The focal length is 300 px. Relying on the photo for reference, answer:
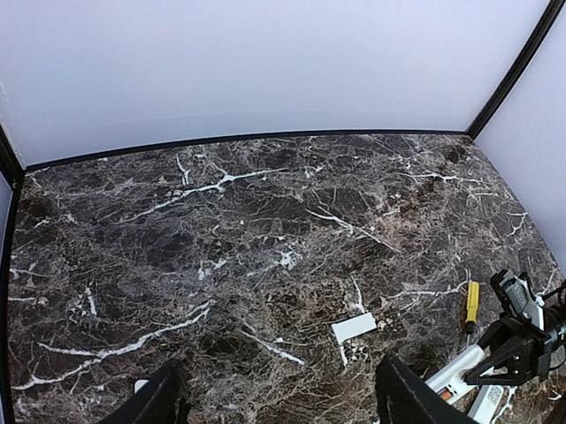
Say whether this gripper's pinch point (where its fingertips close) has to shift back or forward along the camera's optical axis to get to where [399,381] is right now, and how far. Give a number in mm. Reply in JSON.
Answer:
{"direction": "back", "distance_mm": 21}

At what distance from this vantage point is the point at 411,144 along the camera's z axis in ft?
2.143

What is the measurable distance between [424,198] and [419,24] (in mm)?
346

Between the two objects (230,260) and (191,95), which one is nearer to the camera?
(230,260)

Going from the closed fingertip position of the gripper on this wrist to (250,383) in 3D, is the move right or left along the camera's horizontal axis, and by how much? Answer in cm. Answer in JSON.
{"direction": "left", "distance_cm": 3.0}

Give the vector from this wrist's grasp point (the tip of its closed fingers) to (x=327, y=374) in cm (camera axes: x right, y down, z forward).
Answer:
(6.1, 14.0, 23.5)

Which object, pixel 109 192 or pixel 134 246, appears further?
pixel 109 192

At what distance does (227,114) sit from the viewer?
51.8 cm

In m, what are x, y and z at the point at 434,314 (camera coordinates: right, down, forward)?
(0.243, 0.155, 0.402)

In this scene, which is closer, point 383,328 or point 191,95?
point 383,328

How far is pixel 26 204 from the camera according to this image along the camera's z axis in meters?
0.365

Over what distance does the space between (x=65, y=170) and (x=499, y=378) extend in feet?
2.228

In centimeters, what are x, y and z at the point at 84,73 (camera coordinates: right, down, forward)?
(-28.0, -20.5, 35.2)

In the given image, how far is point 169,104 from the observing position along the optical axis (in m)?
0.458

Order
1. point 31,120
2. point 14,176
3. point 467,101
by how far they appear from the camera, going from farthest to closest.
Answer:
point 467,101, point 14,176, point 31,120

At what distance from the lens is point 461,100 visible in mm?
685

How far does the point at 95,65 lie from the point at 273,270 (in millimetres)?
391

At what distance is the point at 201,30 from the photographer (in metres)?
0.372

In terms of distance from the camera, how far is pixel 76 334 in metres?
0.289

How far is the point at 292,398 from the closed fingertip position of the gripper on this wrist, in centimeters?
26.5

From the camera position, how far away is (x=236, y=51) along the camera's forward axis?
16.56 inches

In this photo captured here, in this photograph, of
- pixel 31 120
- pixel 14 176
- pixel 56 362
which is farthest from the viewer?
pixel 14 176

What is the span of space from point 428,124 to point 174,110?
64.4cm

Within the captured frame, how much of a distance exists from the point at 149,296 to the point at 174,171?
20.6 cm

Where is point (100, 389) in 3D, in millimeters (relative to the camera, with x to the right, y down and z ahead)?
(-196, 198, 260)

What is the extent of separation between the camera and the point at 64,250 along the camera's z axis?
13.55 inches

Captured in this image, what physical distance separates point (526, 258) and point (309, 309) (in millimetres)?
551
